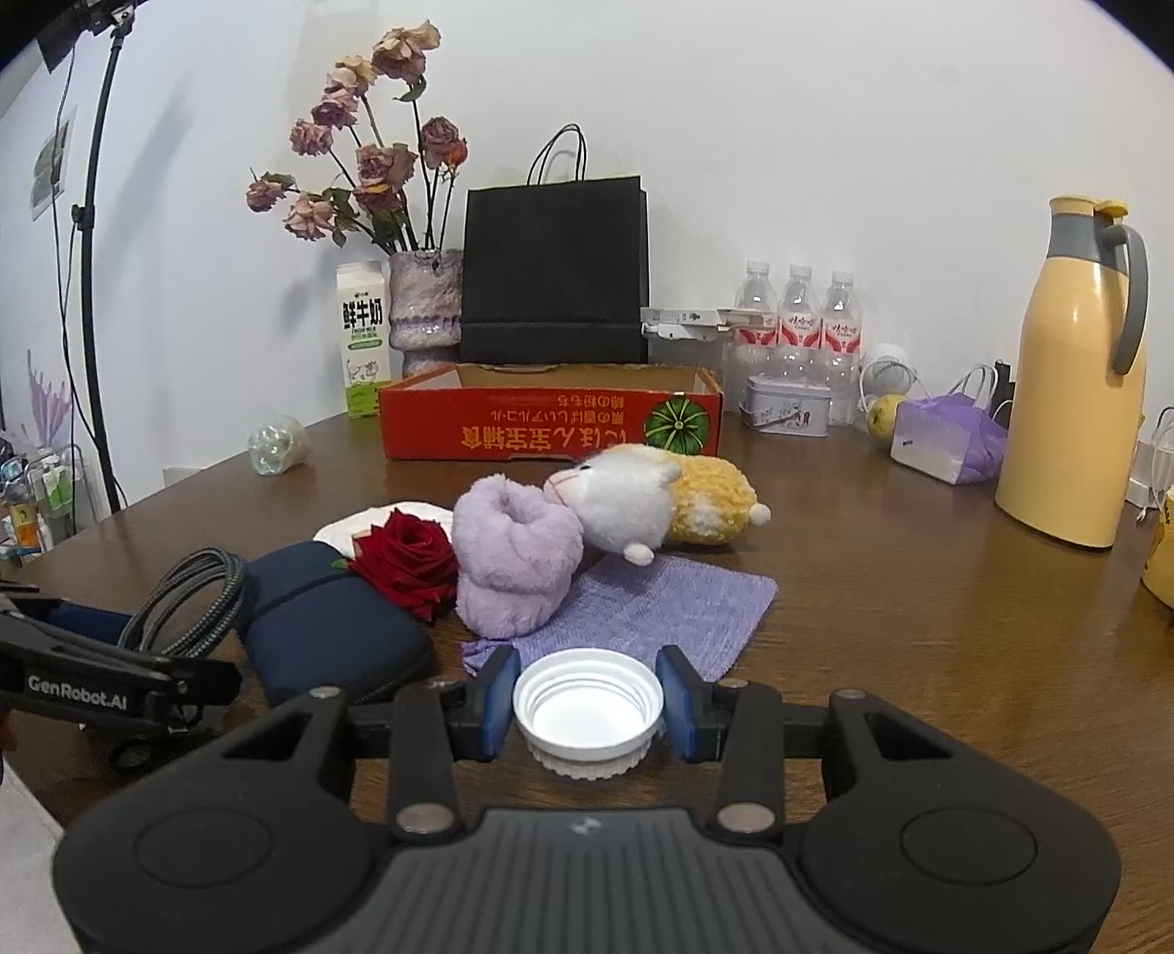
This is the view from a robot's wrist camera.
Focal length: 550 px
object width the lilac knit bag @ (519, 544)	53 millimetres
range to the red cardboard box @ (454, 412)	492 millimetres
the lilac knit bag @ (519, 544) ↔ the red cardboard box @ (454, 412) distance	310 millimetres
